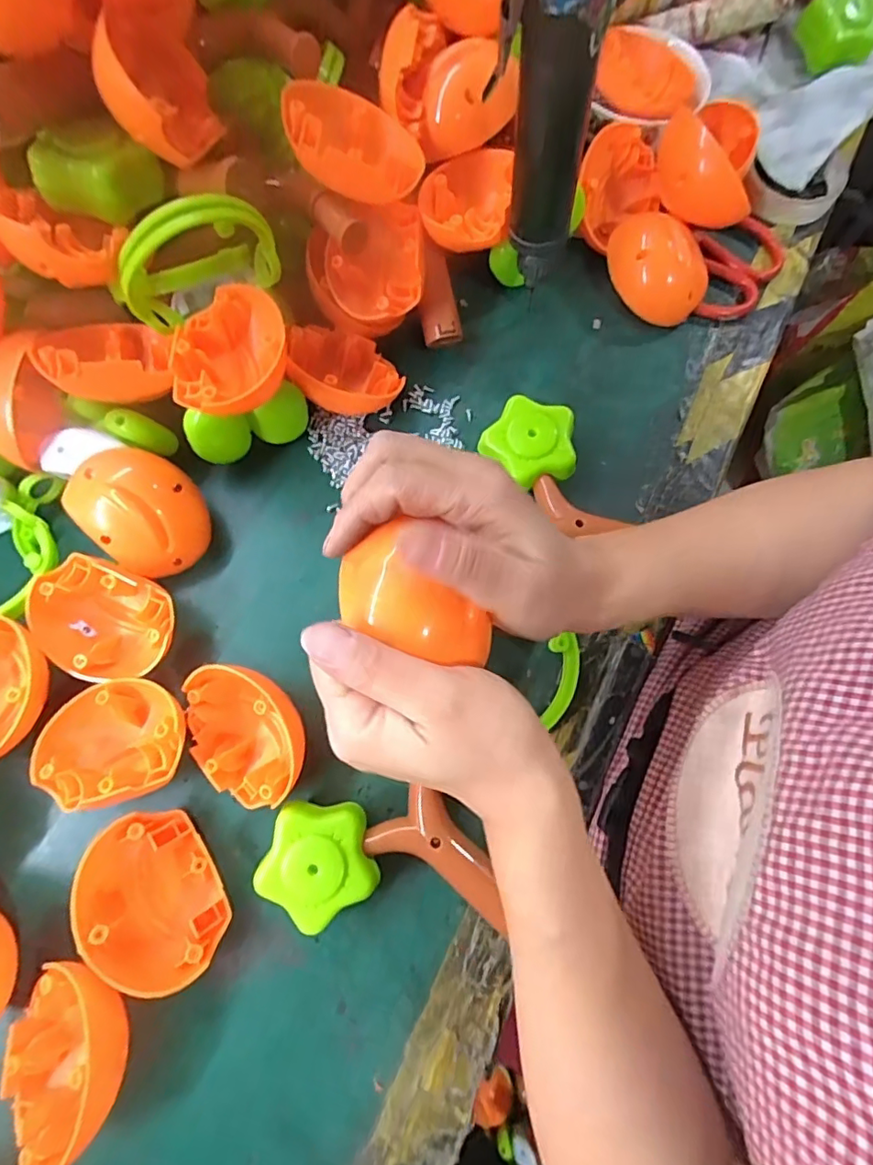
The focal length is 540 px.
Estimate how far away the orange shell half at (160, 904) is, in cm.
31.8
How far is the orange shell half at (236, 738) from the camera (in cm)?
34.4
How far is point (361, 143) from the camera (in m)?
0.338
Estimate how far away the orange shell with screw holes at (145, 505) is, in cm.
36.2
